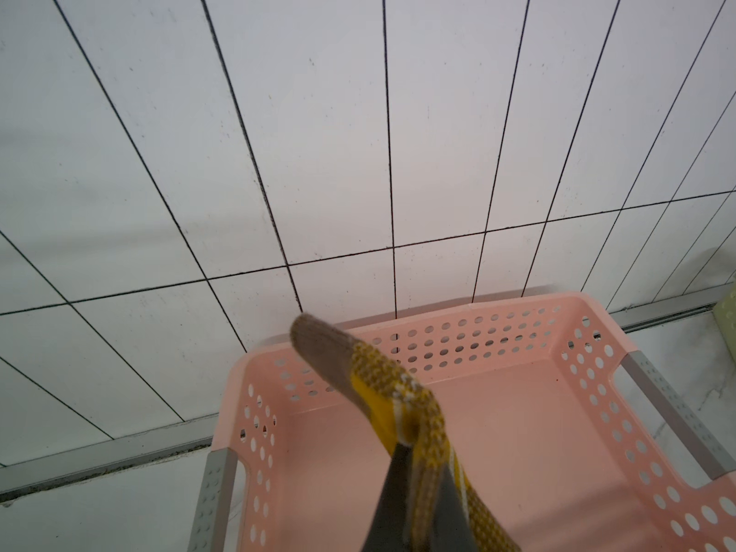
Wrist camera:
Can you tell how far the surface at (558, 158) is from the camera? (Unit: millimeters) Depth: 211mm.
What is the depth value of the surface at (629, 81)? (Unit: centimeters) Estimated at 18.2cm.
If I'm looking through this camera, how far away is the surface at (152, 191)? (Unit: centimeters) The depth is 18.4cm.
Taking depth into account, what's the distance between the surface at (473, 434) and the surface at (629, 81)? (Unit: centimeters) ~26.7cm
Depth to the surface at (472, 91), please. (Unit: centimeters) It's about 17.4cm away.
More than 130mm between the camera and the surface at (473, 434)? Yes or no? yes
